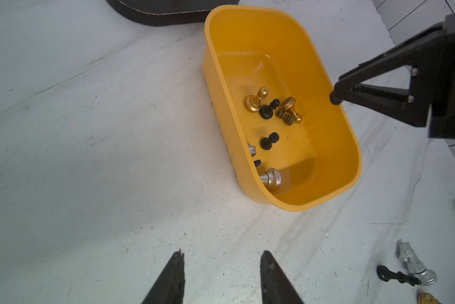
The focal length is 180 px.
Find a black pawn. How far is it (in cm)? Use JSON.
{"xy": [266, 109], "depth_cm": 26.5}
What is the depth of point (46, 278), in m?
0.156
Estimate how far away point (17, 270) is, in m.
0.151
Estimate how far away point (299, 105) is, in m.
0.294
